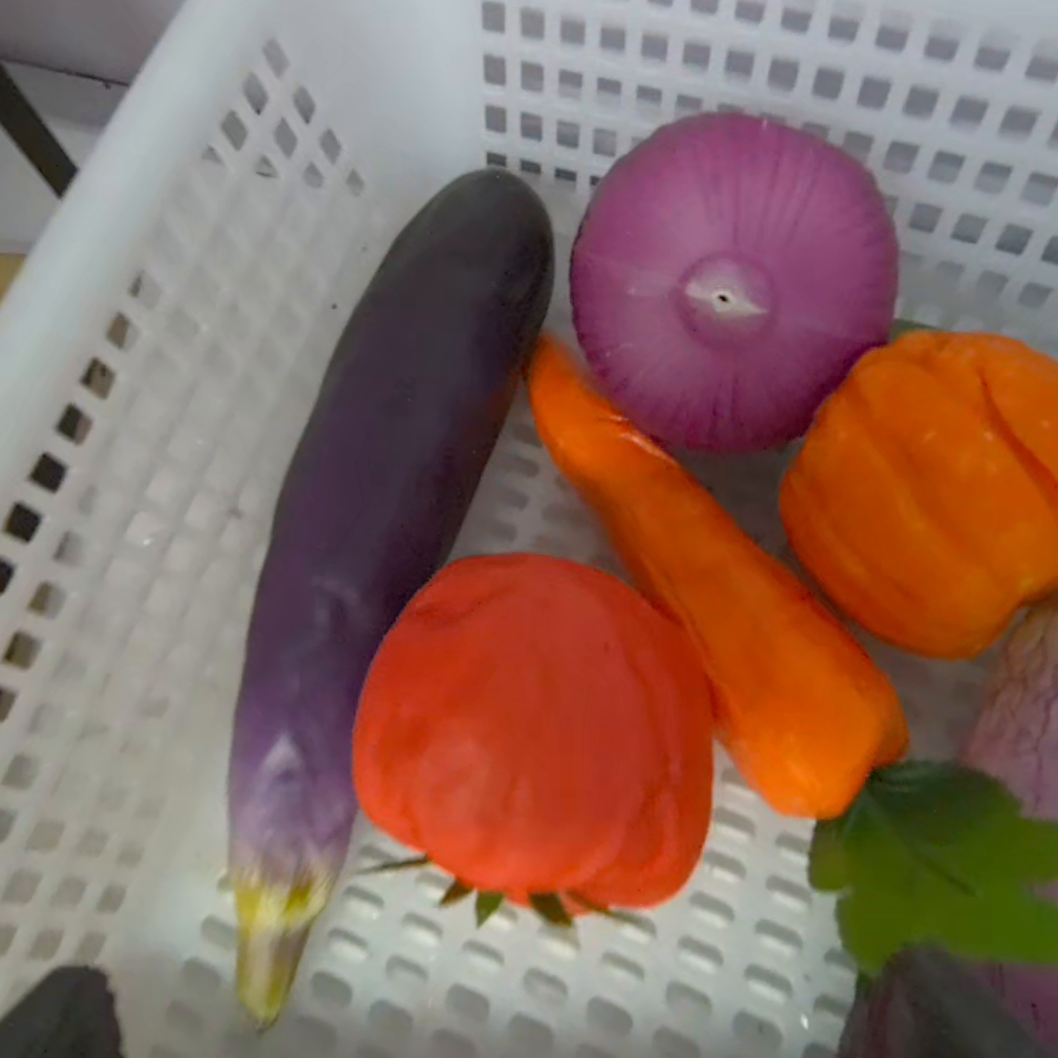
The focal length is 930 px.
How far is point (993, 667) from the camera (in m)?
0.21
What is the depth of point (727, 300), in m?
0.20
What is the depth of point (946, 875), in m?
0.17
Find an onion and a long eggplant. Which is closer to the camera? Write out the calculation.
Onion: at (731, 258), depth ~ 19.8 cm
Long eggplant: at (444, 321), depth ~ 23.3 cm
Depths: 19.8 < 23.3
Closer: onion
